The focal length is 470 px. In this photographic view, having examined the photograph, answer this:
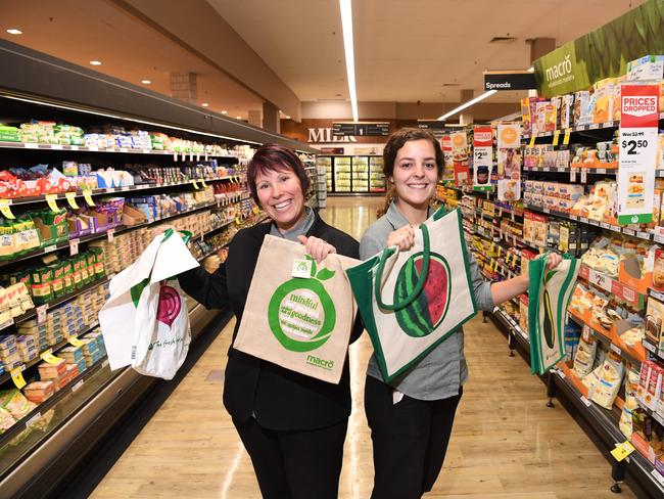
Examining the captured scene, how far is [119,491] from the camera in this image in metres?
2.68

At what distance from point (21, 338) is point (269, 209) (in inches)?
72.5

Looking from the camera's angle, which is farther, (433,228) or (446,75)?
(446,75)

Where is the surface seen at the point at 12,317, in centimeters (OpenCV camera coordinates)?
(-161, 34, 240)

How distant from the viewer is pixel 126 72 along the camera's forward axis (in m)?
10.8

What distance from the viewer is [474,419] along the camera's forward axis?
134 inches

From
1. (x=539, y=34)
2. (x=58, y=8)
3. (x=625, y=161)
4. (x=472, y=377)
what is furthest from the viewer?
(x=539, y=34)

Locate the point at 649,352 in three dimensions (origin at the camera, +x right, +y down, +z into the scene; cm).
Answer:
(166, 54, 248)

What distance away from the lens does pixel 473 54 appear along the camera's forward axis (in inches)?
442

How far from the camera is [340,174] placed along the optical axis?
76.2 ft

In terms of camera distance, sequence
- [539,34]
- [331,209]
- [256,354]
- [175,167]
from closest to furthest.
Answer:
[256,354] → [175,167] → [539,34] → [331,209]

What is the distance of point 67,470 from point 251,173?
217 cm

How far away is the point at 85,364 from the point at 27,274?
74 centimetres

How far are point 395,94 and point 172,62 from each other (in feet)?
37.3

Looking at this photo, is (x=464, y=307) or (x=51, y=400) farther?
(x=51, y=400)

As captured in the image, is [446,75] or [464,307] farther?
[446,75]

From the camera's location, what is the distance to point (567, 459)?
2924mm

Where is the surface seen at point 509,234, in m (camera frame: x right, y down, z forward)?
(1.73, -0.14, 4.63)

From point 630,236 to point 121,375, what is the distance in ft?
11.4

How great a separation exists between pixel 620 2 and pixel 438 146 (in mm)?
8031

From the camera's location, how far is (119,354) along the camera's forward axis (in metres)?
1.70

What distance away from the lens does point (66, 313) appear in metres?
2.97

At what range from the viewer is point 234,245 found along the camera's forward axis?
1646mm
